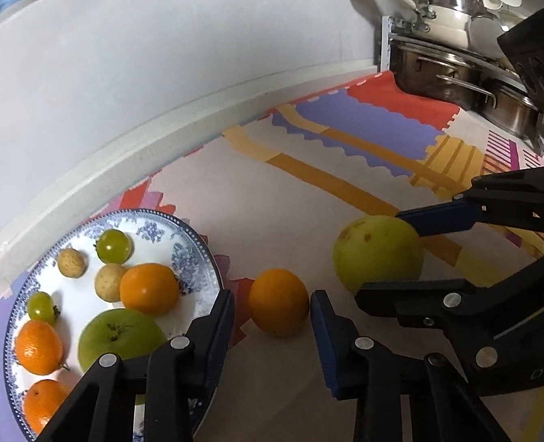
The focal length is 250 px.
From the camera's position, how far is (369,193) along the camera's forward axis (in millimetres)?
198

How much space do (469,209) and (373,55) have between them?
1.612ft

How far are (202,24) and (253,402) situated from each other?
0.33 meters

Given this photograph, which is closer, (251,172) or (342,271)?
(342,271)

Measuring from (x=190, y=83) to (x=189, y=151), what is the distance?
0.257ft

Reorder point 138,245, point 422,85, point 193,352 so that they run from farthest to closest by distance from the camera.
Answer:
point 422,85, point 138,245, point 193,352

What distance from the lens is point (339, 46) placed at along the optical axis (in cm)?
35.2

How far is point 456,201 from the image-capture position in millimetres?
117

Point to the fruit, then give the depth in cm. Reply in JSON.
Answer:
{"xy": [377, 253], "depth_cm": 10.6}

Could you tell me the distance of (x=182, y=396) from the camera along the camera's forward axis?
5.3 cm

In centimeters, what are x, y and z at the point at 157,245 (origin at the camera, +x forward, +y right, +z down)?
(16.8, -8.4, 1.7)

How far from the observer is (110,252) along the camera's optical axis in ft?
0.50

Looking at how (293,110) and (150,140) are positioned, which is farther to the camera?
(293,110)

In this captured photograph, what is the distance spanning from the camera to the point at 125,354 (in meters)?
0.08

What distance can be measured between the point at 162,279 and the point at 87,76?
0.20 m

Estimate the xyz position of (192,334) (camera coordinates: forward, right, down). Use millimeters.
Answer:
(80, -29, 41)

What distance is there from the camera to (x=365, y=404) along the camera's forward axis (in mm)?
51

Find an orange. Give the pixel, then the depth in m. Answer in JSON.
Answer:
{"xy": [278, 301], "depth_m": 0.113}

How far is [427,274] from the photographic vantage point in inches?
5.40
